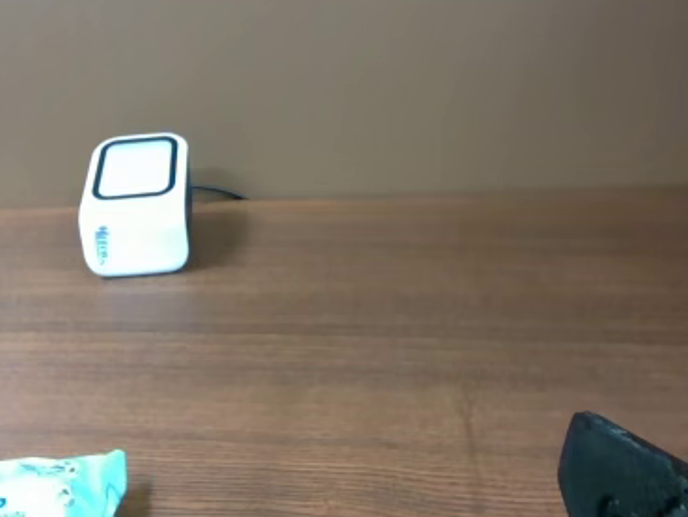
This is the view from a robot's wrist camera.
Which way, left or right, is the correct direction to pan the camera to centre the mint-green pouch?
left
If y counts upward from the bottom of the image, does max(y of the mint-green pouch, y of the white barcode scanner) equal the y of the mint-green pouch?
no
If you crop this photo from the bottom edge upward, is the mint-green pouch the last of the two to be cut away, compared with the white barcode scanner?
no
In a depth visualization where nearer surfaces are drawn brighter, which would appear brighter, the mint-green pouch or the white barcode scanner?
the mint-green pouch
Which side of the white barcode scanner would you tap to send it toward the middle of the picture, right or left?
left
